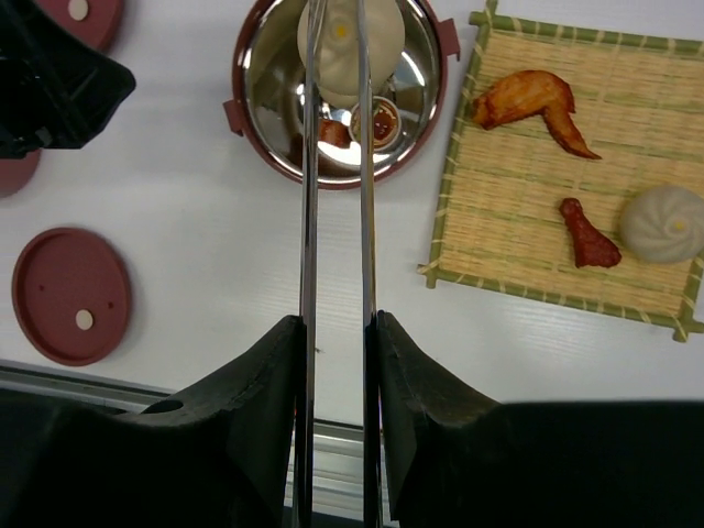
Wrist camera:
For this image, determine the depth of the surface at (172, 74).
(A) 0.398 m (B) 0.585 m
(A) 0.398 m
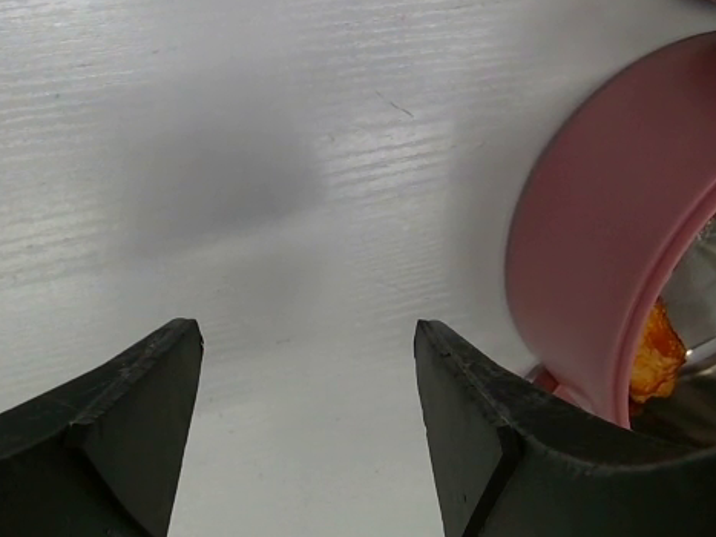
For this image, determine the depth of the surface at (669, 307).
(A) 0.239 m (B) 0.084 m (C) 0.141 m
(A) 0.239 m
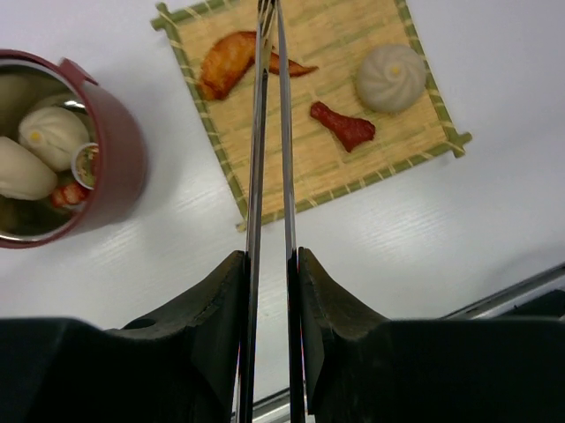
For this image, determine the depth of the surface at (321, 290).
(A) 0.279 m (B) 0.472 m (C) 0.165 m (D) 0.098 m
(D) 0.098 m
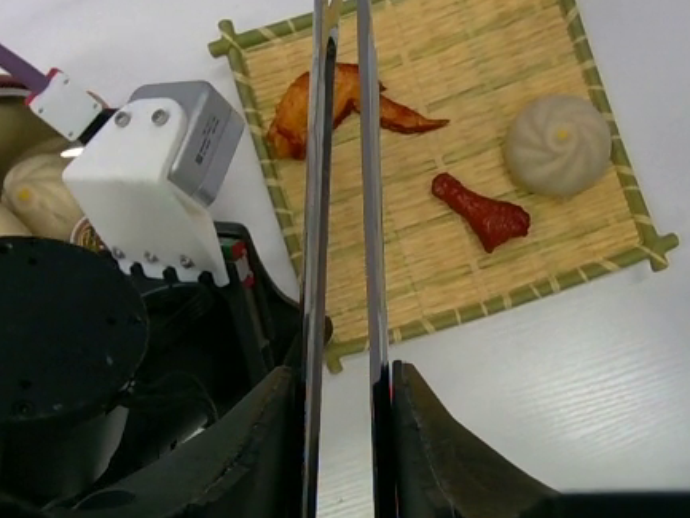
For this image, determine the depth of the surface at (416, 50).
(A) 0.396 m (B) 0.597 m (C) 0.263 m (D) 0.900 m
(A) 0.396 m
